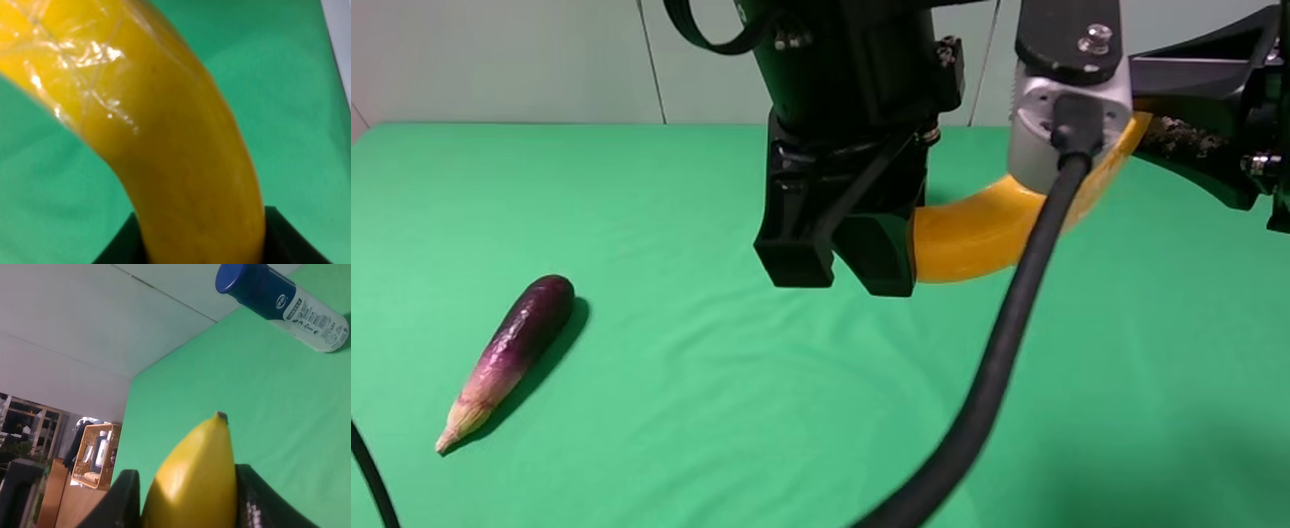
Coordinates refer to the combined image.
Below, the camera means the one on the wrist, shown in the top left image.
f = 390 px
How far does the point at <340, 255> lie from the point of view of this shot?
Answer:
Roughly 13.5 in from the viewpoint.
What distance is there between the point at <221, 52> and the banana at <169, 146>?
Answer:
Looks like 10.4 in.
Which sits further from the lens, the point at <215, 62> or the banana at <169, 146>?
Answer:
That would be the point at <215, 62>.
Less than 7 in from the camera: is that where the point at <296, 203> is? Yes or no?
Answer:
no
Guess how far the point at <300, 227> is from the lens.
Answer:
That's 13.4 in.
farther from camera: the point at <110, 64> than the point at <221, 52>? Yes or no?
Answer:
no
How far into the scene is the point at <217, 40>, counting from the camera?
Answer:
About 13.1 in.
